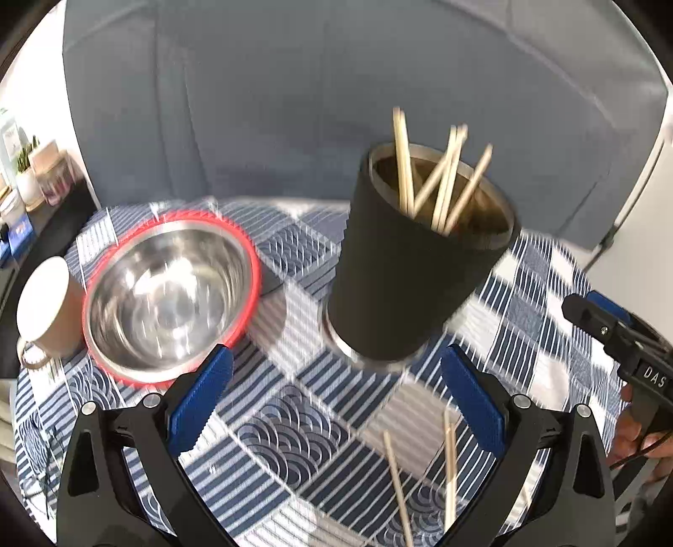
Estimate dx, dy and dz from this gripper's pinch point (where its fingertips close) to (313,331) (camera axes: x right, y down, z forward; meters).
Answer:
(-0.020, 0.019, 0.112)

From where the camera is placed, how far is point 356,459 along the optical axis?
0.563ft

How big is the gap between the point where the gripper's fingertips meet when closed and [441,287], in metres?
0.065

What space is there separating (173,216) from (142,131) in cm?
15.1

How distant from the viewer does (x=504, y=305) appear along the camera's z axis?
0.299 metres

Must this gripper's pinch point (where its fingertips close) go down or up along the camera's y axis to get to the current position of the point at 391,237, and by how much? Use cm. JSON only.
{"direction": "up", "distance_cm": 5.3}

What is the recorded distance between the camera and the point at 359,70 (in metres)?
0.211

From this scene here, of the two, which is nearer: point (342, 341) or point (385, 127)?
point (342, 341)

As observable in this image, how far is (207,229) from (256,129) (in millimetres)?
135

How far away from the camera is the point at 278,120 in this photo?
256mm

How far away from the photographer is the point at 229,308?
20.4cm

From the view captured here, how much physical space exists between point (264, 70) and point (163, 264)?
0.231 meters

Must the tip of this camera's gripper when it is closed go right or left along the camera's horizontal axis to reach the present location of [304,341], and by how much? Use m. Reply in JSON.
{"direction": "left", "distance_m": 0.028}

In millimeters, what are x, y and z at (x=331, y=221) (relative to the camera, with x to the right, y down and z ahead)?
(-5, -71, 344)

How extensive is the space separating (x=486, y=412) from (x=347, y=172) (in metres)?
0.313

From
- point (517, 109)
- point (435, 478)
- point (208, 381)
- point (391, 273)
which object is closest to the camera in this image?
point (208, 381)

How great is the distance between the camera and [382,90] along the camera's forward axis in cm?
23.1

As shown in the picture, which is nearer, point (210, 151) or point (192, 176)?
point (210, 151)

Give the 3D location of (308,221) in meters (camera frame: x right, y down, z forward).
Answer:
(-0.035, -0.071, 0.338)

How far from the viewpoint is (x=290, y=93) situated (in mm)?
229

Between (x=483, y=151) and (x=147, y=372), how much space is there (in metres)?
0.437

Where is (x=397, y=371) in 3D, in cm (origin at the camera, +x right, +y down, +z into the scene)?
(5.9, 9.1, 22.7)

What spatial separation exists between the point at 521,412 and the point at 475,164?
0.351 metres

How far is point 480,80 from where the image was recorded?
8.14 inches

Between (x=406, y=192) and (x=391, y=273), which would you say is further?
(x=406, y=192)

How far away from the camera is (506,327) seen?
10.87 inches

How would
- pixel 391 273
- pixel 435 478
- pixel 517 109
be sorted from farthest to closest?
1. pixel 517 109
2. pixel 435 478
3. pixel 391 273
